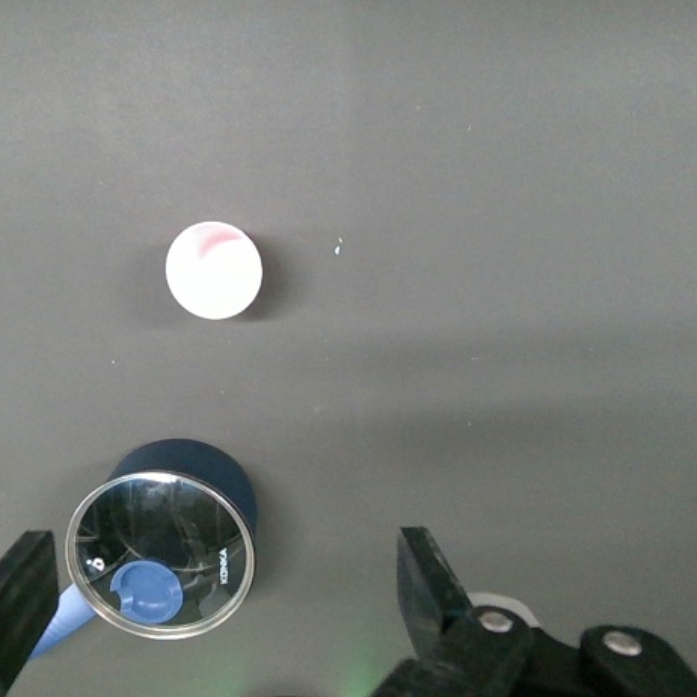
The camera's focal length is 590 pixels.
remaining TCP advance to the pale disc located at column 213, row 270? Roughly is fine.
32 cm
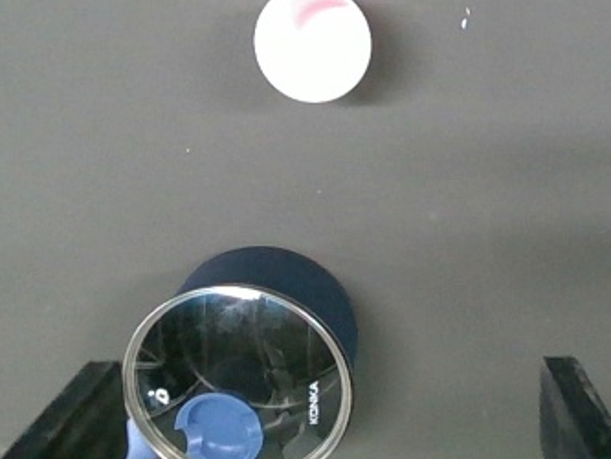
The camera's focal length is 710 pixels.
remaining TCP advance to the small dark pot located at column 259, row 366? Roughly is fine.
35 cm
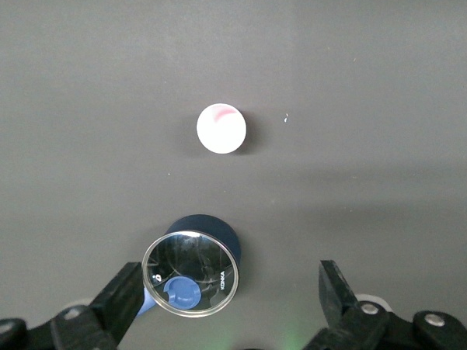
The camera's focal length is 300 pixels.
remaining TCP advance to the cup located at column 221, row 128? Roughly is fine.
32 cm
